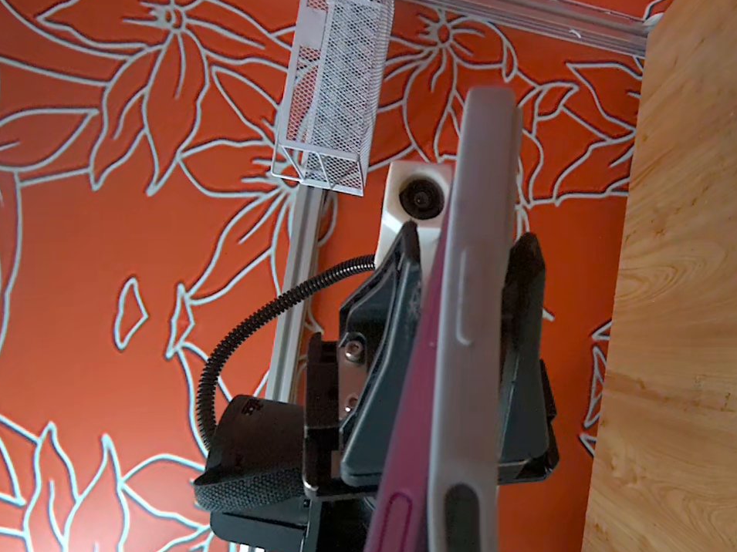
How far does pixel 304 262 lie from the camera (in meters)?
0.718

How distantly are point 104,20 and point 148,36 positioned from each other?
0.185 ft

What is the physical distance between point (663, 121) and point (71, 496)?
84.9 cm

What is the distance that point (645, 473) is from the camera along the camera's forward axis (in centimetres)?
47.6

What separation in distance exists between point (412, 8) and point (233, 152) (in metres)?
0.314

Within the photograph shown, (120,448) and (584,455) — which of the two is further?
(120,448)

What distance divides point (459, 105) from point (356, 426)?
2.152 ft

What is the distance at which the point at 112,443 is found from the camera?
72.6 cm

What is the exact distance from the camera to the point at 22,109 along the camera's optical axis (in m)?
0.785

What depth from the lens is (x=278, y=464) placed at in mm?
261

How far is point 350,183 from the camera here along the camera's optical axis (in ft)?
2.291

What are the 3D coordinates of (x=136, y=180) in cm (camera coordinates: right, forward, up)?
(-28.7, 76.3, 11.2)

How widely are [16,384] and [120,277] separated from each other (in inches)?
6.75

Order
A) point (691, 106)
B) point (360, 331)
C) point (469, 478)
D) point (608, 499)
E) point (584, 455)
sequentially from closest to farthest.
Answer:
point (469, 478), point (360, 331), point (691, 106), point (608, 499), point (584, 455)

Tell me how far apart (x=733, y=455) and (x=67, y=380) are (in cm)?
75.7

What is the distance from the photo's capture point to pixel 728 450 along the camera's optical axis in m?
0.352

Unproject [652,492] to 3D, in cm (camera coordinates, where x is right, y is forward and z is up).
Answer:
(28.0, 45.6, -20.1)

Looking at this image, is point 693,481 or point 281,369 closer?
point 693,481

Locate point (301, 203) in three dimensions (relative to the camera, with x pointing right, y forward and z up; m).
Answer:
(-0.079, 0.719, 0.085)

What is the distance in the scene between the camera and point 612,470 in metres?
0.556

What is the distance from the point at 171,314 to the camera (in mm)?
738

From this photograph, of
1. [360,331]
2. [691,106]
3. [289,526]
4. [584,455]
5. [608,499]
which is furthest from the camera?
[584,455]
